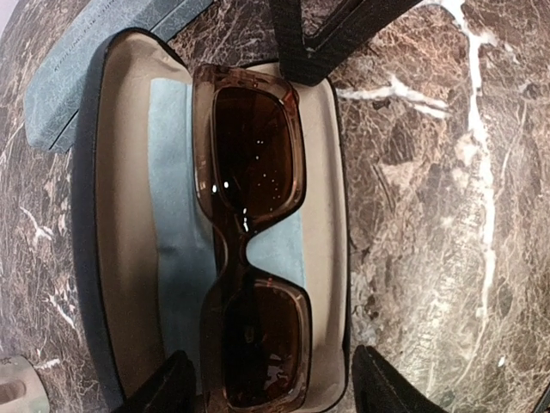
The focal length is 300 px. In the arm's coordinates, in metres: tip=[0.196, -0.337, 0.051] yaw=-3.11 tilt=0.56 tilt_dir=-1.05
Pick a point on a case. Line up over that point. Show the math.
Case: pixel (113, 225)
Where the gripper would land: (279, 357)
Error right in the image ≈ -0.035 m
Error up in the image ≈ 0.049 m
Image right, in the arm's axes = (cos(yaw), sin(yaw)) = (cos(-3.11), sin(-3.11)) = (-1.000, -0.032)
Image up, in the arm's axes = (-sin(yaw), cos(yaw)) = (0.032, -1.000)
Move = error right * image right + error up * image up = -0.035 * (-1.000, -0.032) + 0.049 * (0.032, -1.000) = (0.037, -0.048) m
Target = tip + move = (0.196, -0.337) + (0.037, -0.048) = (0.233, -0.385) m
Distance to move = sqrt(0.037^2 + (-0.048)^2) = 0.061 m
Already lined up (within 0.02 m)? 0.061 >= 0.02, so no
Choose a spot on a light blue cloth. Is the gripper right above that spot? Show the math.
Light blue cloth: pixel (184, 238)
Where the gripper would land: (279, 357)
Error right in the image ≈ -0.031 m
Error up in the image ≈ 0.045 m
Image right, in the arm's axes = (cos(yaw), sin(yaw)) = (cos(-3.11), sin(-3.11)) = (-1.000, -0.032)
Image up, in the arm's axes = (-sin(yaw), cos(yaw)) = (0.032, -1.000)
Move = error right * image right + error up * image up = -0.031 * (-1.000, -0.032) + 0.045 * (0.032, -1.000) = (0.032, -0.044) m
Target = tip + move = (0.196, -0.337) + (0.032, -0.044) = (0.228, -0.381) m
Distance to move = sqrt(0.032^2 + (-0.044)^2) = 0.054 m
Lined up (within 0.02 m)? 0.054 >= 0.02, so no
